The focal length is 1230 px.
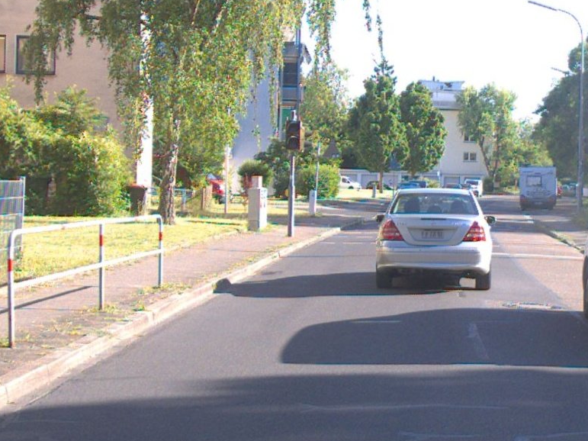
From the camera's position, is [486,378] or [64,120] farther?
[64,120]

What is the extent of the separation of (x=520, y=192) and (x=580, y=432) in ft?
224

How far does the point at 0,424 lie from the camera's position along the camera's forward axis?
27.1ft

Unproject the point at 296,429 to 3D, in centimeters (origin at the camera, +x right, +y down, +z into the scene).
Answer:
(2, 124, 777)

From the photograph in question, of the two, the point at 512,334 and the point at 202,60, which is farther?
the point at 202,60

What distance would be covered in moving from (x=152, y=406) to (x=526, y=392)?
8.83 feet

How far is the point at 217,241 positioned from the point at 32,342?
17229 millimetres

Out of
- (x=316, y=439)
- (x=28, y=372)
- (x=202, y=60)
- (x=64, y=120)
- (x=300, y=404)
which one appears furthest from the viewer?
(x=64, y=120)

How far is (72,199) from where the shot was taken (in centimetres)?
3743

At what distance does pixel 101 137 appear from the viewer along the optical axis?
44938mm

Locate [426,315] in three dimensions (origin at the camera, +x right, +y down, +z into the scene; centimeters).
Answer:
(155, 105, 1430)

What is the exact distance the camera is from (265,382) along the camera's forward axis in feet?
31.5

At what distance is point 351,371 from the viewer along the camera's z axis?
33.6ft

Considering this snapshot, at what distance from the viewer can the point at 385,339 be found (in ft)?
40.0

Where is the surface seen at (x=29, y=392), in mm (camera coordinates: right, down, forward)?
(-1956, 1218, 9527)

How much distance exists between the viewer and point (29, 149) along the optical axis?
37058 millimetres

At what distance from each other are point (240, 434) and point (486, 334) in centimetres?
536

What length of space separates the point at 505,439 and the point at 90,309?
7.55m

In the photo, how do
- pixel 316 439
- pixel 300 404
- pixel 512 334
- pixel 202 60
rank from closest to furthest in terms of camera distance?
pixel 316 439 → pixel 300 404 → pixel 512 334 → pixel 202 60

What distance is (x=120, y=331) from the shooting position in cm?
1237

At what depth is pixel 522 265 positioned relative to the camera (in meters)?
23.8

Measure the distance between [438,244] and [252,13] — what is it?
491 inches
